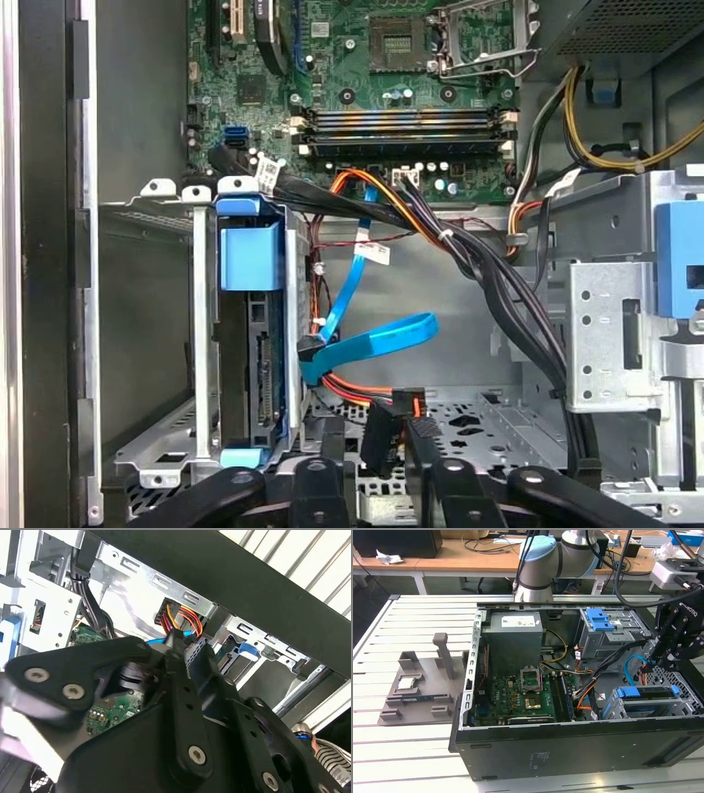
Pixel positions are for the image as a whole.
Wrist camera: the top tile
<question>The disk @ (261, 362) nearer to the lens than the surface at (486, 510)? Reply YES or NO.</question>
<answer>NO.</answer>
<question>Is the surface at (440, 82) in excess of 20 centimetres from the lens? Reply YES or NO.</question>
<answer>YES.</answer>
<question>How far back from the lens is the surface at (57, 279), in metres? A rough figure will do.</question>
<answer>0.17</answer>
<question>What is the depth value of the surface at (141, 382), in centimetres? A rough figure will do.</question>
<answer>25</answer>
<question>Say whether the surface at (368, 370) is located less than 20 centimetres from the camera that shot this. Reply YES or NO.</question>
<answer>NO.</answer>
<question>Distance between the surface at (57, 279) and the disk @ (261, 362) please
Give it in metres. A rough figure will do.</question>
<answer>0.09</answer>
